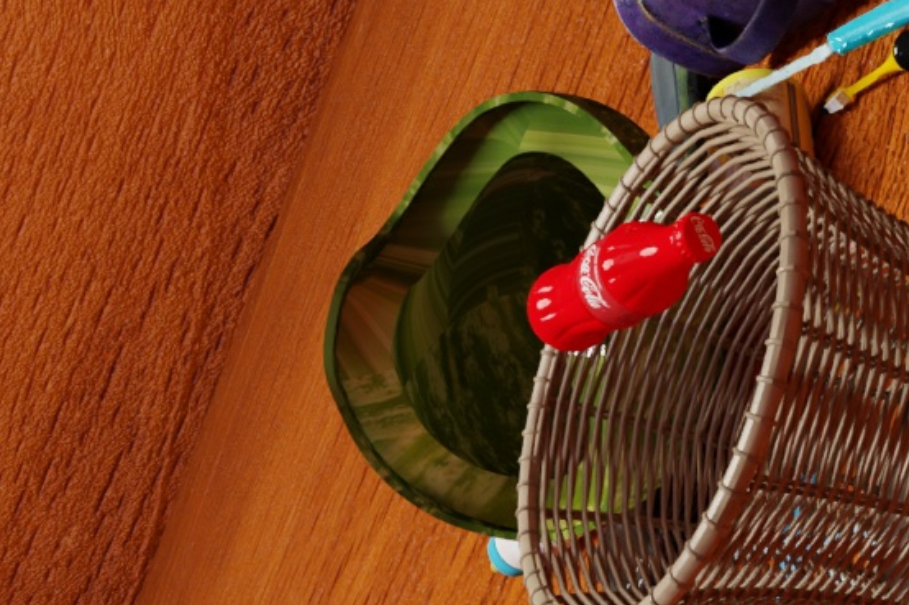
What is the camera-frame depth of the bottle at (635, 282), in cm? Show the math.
Edge pixels: (535, 334), (715, 223)
Physical size parallel to the image plane: about 8.1 cm
Size in pixels = sqrt((715 - 535)^2 + (334 - 223)^2) = 211 px
Focal length: about 1510 px
Depth = focal length * physical size / size in pixels = 1510 * 8.1 / 211 = 58.0 cm
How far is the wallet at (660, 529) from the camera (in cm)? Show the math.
Edge pixels: (705, 457), (607, 587)
Physical size parallel to the image plane: about 10.5 cm
Size in pixels = sqrt((705 - 607)^2 + (587 - 457)^2) = 163 px
Depth = focal length * physical size / size in pixels = 1510 * 10.5 / 163 = 97.3 cm
